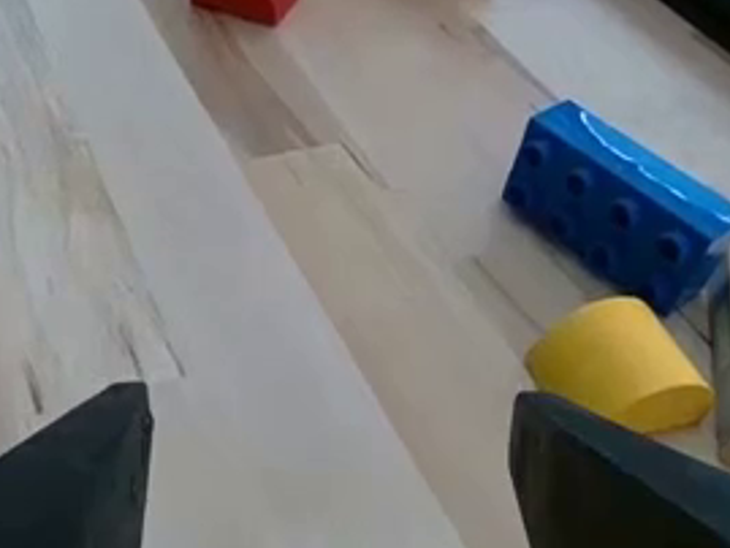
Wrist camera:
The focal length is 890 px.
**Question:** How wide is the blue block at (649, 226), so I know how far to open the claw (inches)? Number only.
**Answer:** 1.4

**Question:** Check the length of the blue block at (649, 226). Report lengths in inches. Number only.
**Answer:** 2.5

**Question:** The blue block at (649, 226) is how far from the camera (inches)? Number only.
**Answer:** 9.7

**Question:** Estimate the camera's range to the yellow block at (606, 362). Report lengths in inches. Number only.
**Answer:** 8.6

